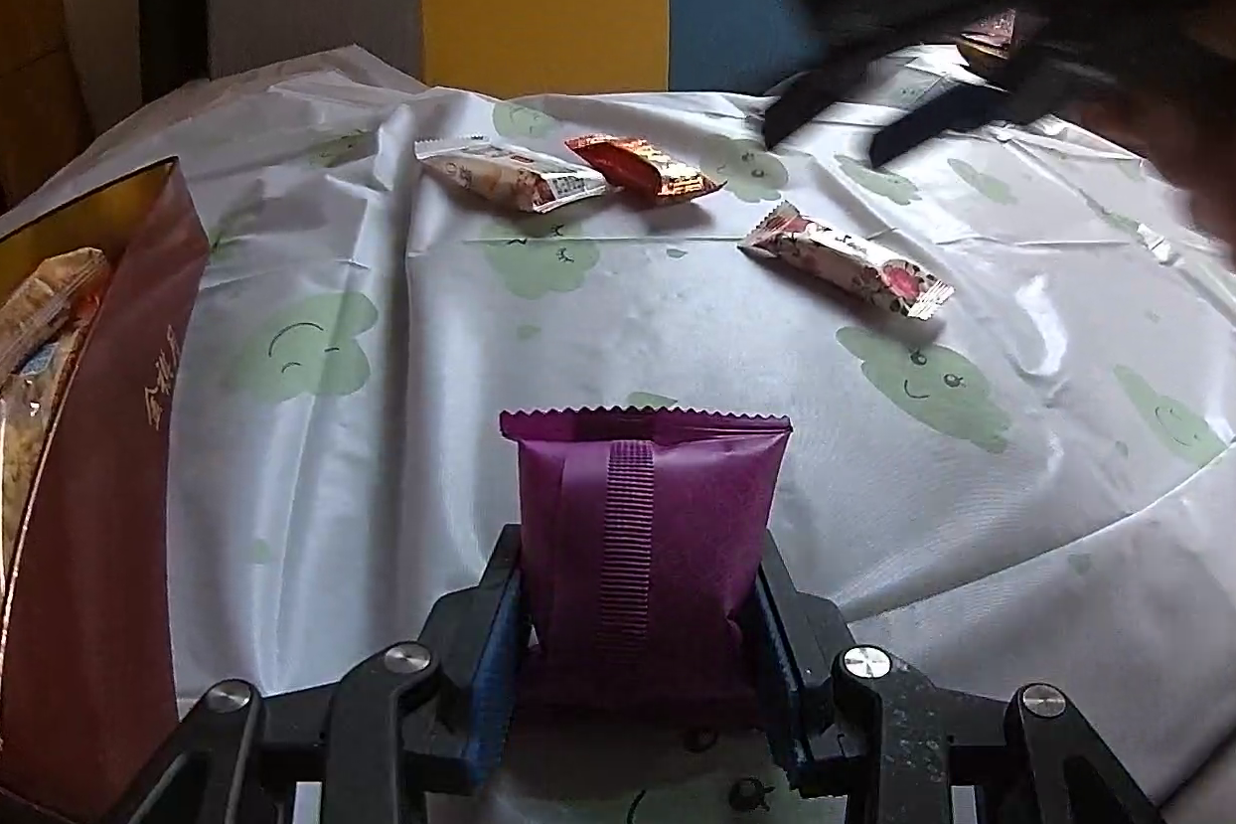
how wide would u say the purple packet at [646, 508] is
Approx. 1.5 inches.
